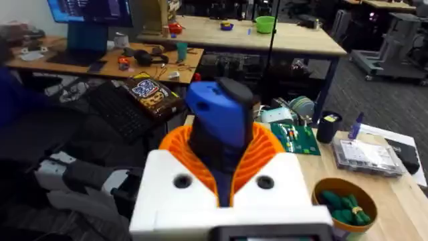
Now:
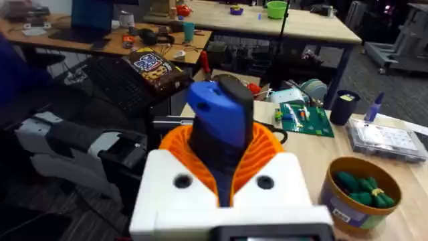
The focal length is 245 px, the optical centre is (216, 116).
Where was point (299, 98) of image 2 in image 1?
[288, 117]
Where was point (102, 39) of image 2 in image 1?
[98, 62]
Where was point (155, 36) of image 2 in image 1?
[150, 57]
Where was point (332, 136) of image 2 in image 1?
[319, 154]
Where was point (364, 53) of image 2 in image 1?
[352, 61]
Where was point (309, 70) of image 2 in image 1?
[299, 81]
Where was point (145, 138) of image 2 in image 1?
hidden
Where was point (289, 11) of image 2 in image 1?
[277, 26]
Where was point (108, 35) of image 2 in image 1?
[104, 57]
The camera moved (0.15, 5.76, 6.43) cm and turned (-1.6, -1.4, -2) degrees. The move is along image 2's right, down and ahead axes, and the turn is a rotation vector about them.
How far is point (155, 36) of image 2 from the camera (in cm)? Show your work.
Match in image 1: (150, 57)
Lens distortion: small
Without the rotation = (150, 57) rotated by (1.6, 1.4, 2) degrees = (158, 48)
Parallax in y = 48 - 36 = 12 px
Pixels from centre = 48 - 116 = -68 px
Depth = (focal length · move down - pixels from centre · move ahead) / parallax = (245 · 5.76 - (-68) · 6.43) / 12 = (1411.2 - (-437.24)) / 12 = 1848.44 / 12 = 154.0 cm
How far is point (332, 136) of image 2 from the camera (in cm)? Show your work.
Match in image 1: (319, 154)
Lens distortion: small
Without the rotation = (319, 154) rotated by (1.6, 1.4, 2) degrees = (324, 151)
Parallax in y = 151 - 136 = 15 px
Pixels from centre = 151 - 116 = 35 px
Depth = (focal length · move down - pixels from centre · move ahead) / parallax = (245 · 5.76 - 35 · 6.43) / 15 = (1411.2 - 225.05) / 15 = 1186.15 / 15 = 79.1 cm
